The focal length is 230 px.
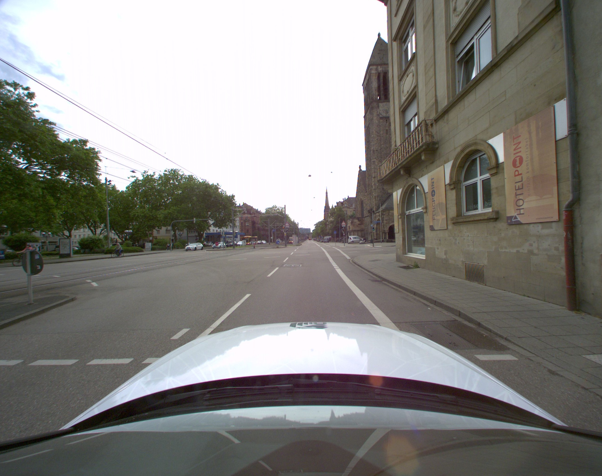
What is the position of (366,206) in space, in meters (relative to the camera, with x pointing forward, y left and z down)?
(60.18, -16.26, -7.90)

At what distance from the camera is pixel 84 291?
7.32 meters

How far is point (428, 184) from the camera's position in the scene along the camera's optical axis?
28.9 ft

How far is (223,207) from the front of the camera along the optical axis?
6886 cm

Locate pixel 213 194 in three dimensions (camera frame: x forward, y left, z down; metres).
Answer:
(59.30, 24.20, -10.84)

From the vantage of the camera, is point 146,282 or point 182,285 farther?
point 146,282

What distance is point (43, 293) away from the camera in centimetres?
715

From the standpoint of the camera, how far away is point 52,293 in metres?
7.12

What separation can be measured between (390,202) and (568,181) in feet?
150

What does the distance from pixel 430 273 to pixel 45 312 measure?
1088 centimetres

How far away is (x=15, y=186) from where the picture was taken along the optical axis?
19.9 meters

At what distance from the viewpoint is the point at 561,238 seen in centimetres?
419

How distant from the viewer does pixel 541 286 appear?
4687 mm

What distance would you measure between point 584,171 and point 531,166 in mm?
942

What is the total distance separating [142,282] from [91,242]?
42.8m

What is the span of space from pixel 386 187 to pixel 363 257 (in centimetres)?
522

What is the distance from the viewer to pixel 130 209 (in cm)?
6533

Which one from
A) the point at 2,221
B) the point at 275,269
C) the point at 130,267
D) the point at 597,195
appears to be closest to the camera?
the point at 597,195

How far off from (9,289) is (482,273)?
15.6 m

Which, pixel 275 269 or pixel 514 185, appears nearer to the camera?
pixel 514 185

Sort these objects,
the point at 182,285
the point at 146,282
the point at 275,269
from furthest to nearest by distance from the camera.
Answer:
the point at 275,269 > the point at 146,282 > the point at 182,285

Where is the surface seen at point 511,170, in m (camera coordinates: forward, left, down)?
(5.23, -4.79, -1.52)

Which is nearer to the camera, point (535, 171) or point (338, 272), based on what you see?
point (535, 171)
